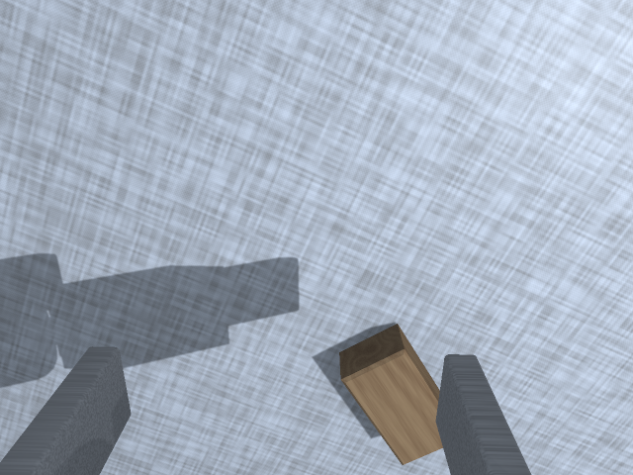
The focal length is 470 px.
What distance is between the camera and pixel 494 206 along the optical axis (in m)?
0.179

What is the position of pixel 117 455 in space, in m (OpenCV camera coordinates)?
(-0.096, 0.105, 0.228)

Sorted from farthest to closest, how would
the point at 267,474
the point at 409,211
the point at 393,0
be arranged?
the point at 267,474, the point at 409,211, the point at 393,0

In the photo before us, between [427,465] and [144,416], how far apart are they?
0.136m

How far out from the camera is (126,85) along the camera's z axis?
165 mm

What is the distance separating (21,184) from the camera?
0.587ft

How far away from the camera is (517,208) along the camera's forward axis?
180 mm

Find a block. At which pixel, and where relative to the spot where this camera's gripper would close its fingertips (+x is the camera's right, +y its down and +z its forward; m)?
[394,392], offset (0.039, 0.024, 0.066)

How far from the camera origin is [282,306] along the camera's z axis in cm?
19.7

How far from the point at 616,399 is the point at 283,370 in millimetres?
149

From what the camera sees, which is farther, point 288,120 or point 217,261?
point 217,261

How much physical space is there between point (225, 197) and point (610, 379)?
18.3cm

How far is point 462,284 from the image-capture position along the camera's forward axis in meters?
0.192

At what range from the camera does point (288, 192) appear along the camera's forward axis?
17.9 cm

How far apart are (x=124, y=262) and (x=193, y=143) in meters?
0.058

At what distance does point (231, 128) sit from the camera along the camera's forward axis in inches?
6.69

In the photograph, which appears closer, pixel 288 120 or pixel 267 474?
pixel 288 120

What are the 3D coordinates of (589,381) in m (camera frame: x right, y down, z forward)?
(0.120, 0.063, 0.208)
